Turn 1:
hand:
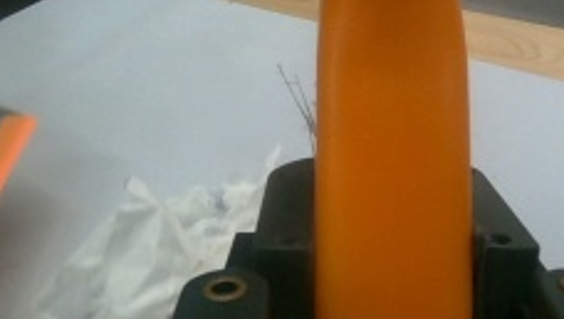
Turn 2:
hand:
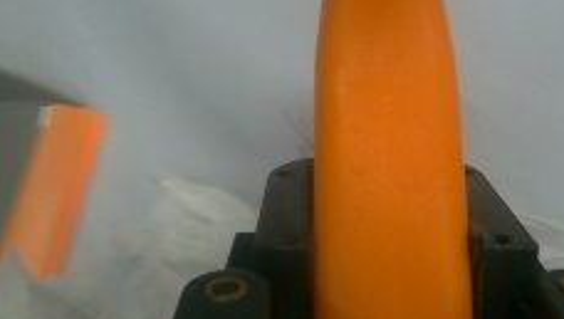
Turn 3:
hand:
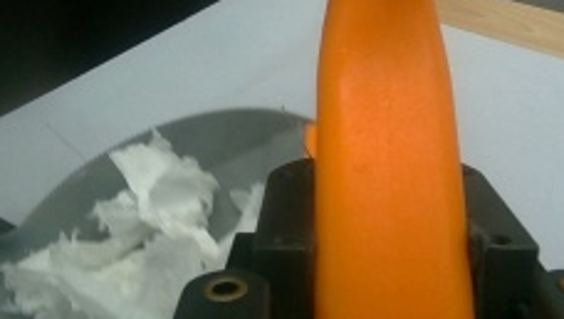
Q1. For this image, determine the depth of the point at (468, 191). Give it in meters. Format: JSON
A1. {"value_m": 0.090}

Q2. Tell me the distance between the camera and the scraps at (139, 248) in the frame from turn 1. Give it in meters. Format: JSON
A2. {"value_m": 0.211}

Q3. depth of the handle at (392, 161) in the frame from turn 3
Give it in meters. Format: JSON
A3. {"value_m": 0.081}

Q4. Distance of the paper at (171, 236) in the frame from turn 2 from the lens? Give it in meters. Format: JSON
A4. {"value_m": 0.163}

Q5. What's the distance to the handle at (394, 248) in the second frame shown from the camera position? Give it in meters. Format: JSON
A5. {"value_m": 0.076}

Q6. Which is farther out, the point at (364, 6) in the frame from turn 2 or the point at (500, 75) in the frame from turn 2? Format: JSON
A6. {"value": "point at (500, 75) in the frame from turn 2"}

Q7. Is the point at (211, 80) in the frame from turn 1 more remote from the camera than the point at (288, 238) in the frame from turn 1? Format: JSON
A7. {"value": true}

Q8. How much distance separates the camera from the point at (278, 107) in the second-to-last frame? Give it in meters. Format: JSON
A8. {"value_m": 0.178}

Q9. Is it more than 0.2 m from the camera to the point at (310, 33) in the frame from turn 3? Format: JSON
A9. {"value": true}

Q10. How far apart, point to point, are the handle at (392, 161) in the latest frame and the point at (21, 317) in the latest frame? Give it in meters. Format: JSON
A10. {"value_m": 0.224}

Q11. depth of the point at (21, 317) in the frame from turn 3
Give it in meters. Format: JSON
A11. {"value_m": 0.247}

